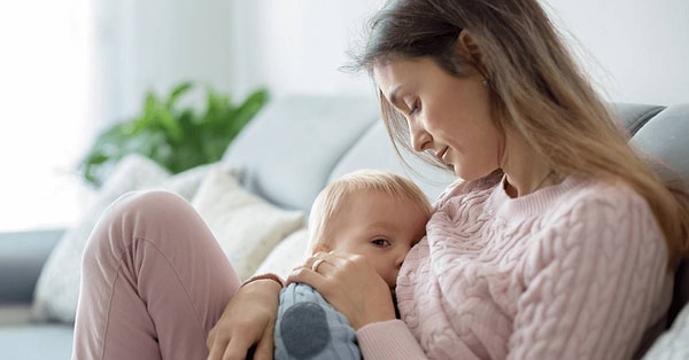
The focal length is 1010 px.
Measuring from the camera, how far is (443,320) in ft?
4.39

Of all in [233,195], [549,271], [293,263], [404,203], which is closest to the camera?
[549,271]

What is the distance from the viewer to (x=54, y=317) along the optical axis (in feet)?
9.12

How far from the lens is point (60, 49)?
4.17 m

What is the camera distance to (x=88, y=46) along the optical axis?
4211 millimetres

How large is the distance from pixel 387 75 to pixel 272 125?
1505 mm

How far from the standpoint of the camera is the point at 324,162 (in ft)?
8.43

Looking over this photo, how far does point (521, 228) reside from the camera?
4.37 ft

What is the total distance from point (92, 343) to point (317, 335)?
1.33 feet

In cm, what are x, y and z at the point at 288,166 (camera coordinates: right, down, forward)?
(-15, -3, 267)

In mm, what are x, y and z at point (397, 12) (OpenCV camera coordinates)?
(75, -236, 1426)

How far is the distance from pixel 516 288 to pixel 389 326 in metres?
0.22

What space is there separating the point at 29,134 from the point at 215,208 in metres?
1.82

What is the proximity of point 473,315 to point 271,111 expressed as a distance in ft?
6.01

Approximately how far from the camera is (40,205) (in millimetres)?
4227

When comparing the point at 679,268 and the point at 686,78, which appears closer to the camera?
the point at 679,268

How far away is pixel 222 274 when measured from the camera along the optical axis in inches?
61.7

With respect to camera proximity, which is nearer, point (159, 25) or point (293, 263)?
point (293, 263)

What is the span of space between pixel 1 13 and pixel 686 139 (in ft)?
10.9

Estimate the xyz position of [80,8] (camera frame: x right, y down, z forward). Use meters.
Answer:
(-1.09, -0.71, 4.19)

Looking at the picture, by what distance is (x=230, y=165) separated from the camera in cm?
291

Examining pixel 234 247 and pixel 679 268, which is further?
pixel 234 247

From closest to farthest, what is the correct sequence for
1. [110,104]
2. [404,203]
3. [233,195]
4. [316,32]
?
[404,203] → [233,195] → [316,32] → [110,104]
